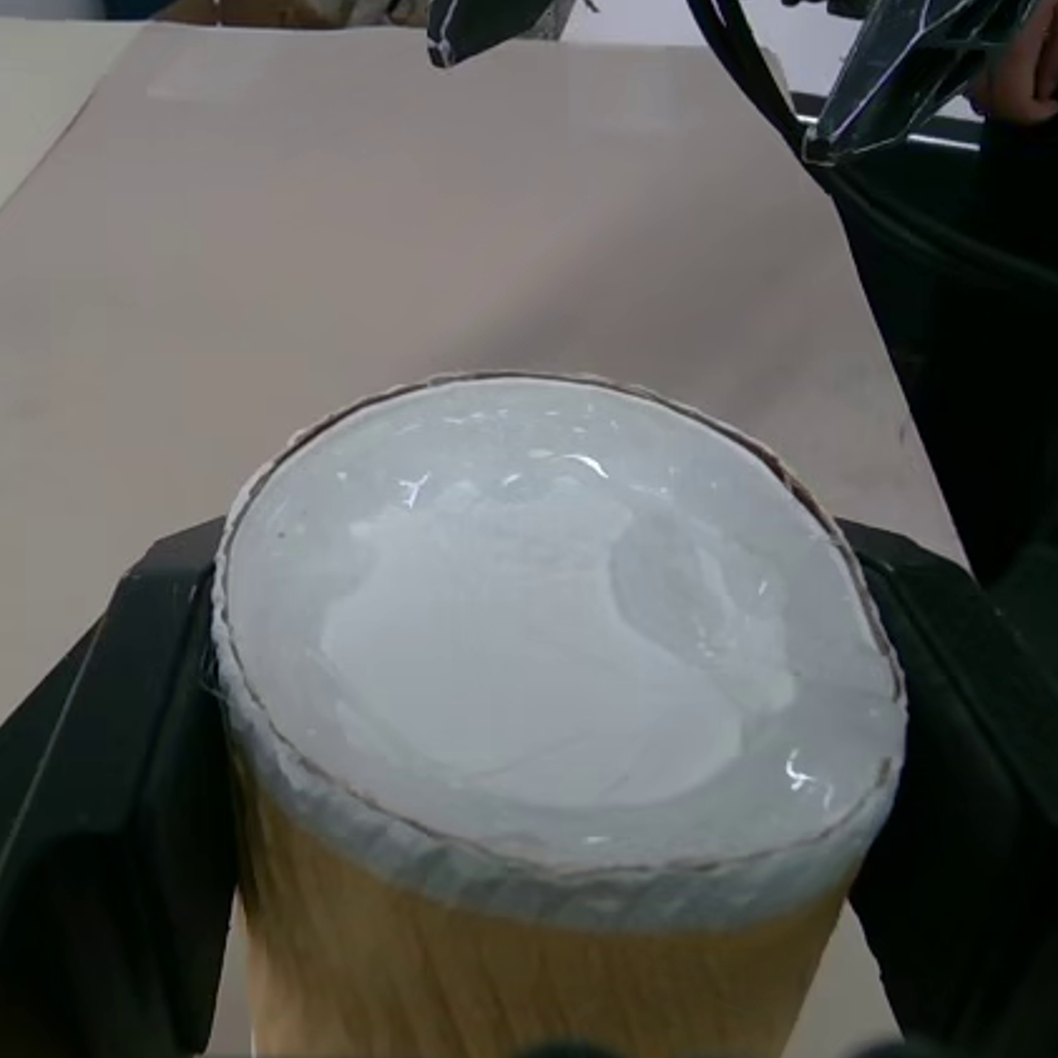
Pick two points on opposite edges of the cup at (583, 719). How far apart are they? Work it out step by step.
True size ≈ 4.5 cm
Opposite edges: (223, 725), (907, 715)
Size in pixels = √((907 - 223)² + (725 - 715)²) = 684 px
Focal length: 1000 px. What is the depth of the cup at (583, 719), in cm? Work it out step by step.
Distance from the camera = focal length · true size / size in pixels = 1000 · 4.5 / 684 = 6.6 cm
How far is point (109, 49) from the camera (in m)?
0.62
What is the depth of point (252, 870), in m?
0.07
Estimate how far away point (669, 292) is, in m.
0.40
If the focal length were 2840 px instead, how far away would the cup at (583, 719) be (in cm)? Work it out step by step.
Distance from the camera = focal length · true size / size in pixels = 2840 · 4.5 / 684 = 18.7 cm
